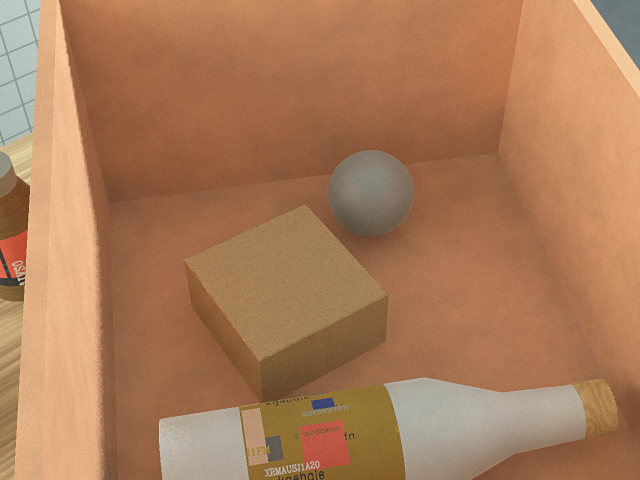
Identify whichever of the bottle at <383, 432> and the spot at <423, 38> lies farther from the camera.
spot at <423, 38>
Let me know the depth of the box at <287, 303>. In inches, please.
20.4
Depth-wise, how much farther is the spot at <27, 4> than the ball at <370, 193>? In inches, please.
14.1
